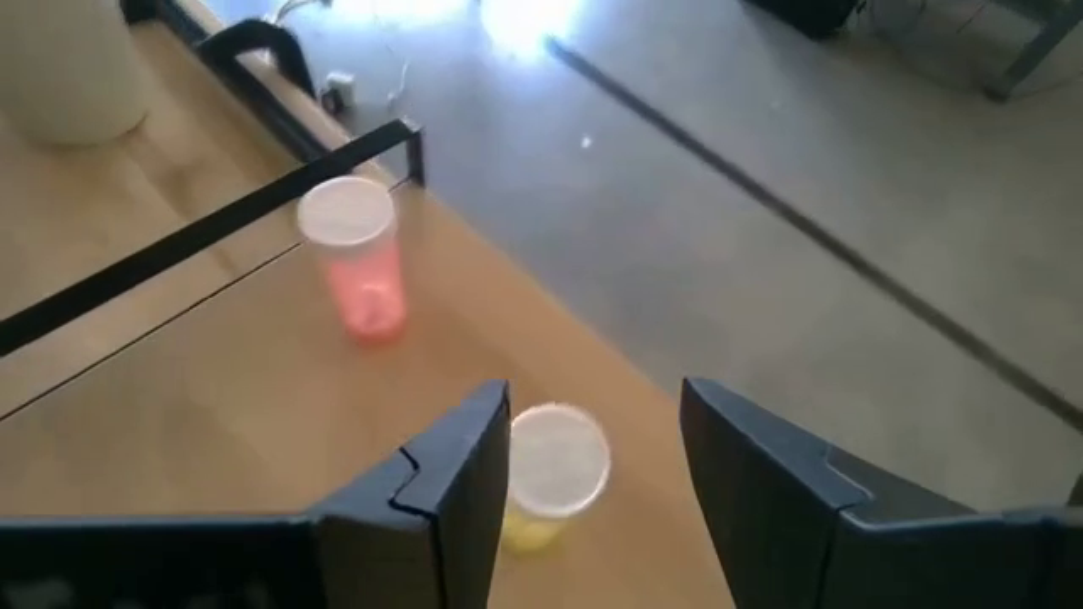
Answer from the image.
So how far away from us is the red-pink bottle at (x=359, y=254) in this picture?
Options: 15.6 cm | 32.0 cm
15.6 cm
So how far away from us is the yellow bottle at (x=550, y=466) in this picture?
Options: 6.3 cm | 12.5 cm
12.5 cm
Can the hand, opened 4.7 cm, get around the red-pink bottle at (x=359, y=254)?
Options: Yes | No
Yes
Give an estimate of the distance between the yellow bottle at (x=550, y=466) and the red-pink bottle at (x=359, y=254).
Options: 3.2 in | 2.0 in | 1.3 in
3.2 in
